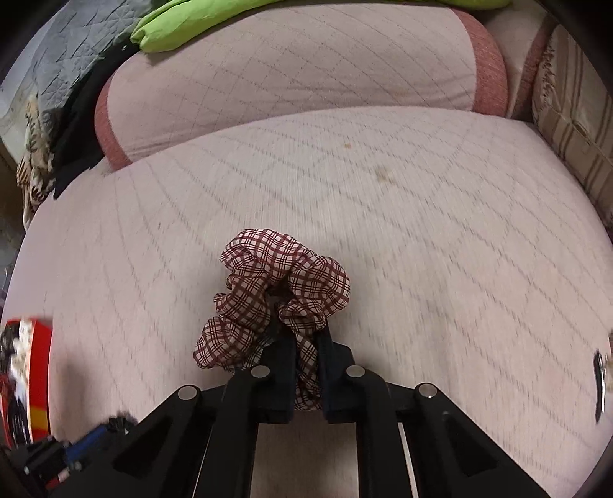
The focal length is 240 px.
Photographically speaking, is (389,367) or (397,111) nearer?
(389,367)

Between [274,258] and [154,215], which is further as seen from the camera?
[154,215]

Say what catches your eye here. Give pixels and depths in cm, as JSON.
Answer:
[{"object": "maroon plaid scrunchie", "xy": [266, 291], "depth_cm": 11.3}]

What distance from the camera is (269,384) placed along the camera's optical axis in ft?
0.242

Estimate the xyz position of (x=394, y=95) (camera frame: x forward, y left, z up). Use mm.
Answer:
(252, -132, 242)

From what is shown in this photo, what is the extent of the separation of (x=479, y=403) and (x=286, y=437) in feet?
0.358

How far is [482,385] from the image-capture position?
0.090m

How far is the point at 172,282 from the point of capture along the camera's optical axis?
0.522ft

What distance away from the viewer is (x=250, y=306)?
0.352 ft

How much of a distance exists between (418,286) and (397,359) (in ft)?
0.145

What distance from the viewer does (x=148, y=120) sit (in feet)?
0.897

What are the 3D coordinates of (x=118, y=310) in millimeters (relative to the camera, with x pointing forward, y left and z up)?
(155, 158, -39)

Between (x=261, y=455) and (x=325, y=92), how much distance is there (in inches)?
15.13

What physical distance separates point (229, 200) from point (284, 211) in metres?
0.054

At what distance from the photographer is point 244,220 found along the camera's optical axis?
0.175m

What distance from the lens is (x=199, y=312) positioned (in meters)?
0.144

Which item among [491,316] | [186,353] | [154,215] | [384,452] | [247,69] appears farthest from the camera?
[247,69]

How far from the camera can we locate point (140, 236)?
0.192 meters
